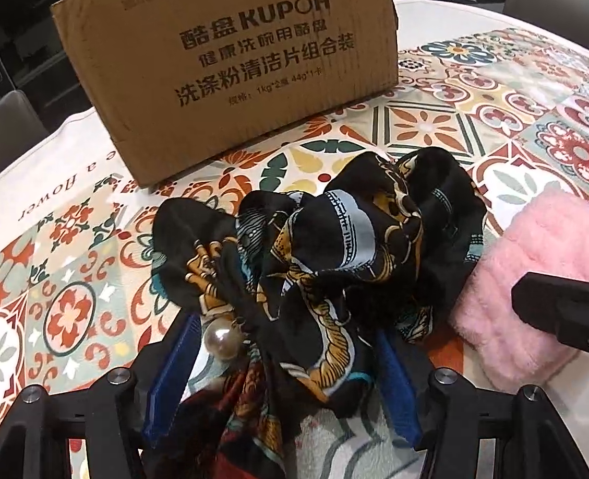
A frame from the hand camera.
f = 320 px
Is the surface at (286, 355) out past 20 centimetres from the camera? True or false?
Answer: false
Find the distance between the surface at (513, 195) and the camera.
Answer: 15.6 centimetres.
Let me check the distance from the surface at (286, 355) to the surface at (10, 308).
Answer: I get 23.1 centimetres.
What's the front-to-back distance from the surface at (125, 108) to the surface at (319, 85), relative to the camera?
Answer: It's 5.0 centimetres farther away.
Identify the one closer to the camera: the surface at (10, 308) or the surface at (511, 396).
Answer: The surface at (511, 396) is closer.
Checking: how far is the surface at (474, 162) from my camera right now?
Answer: Around 17.9 centimetres.
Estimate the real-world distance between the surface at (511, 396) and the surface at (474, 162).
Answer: It comes to 15.4 centimetres.
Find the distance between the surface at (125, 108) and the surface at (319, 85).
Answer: About 13.7 centimetres.
